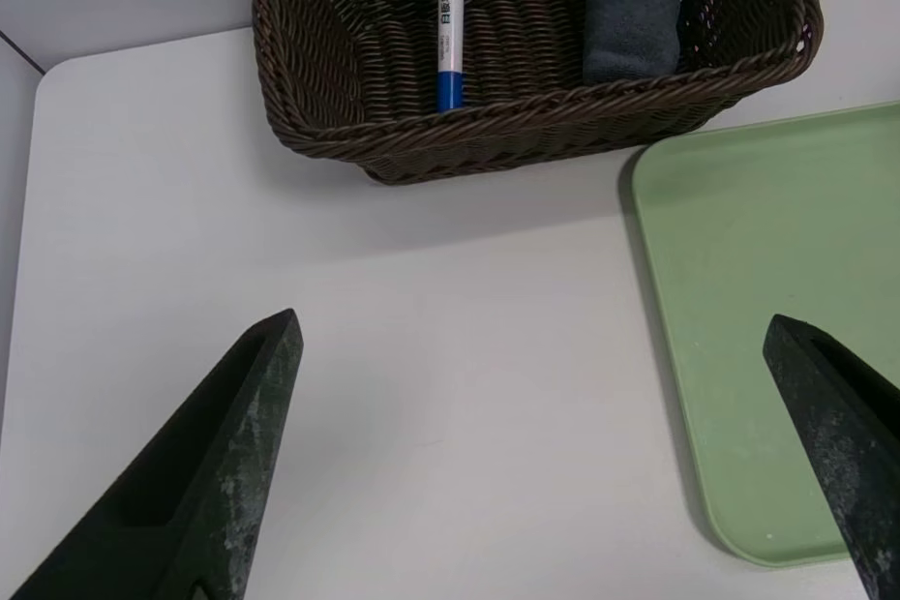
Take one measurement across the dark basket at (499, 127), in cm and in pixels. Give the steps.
True size ≈ 26.1 cm
Opposite edges: (262, 92), (754, 92)
Size in the image = 754 − 262 = 492 px
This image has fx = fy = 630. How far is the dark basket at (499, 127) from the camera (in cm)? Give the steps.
Distance = focal length × true size / size in the image = 630 × 26.1 / 492 = 33.4 cm
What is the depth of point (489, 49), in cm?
44.0
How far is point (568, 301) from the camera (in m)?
0.393
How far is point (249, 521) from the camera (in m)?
0.093
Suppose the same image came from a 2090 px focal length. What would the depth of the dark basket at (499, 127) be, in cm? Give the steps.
Distance = focal length × true size / size in the image = 2090 × 26.1 / 492 = 110.9 cm
